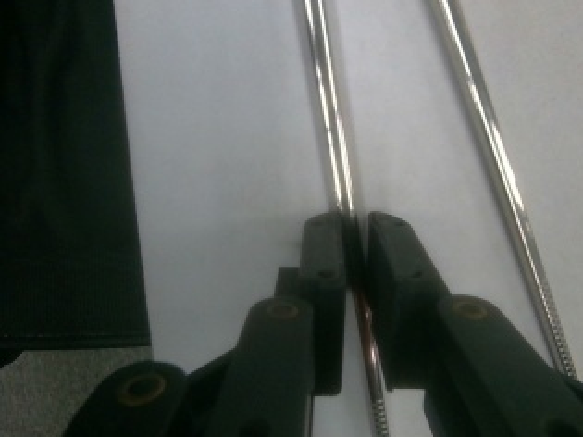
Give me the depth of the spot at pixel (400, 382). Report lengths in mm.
77 millimetres

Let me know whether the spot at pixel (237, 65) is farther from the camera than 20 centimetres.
nope

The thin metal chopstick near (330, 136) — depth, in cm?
10.4 centimetres

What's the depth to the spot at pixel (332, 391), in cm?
7.7 centimetres

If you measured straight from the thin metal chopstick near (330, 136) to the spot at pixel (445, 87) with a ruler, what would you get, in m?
0.032 metres

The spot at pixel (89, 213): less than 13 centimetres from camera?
nope

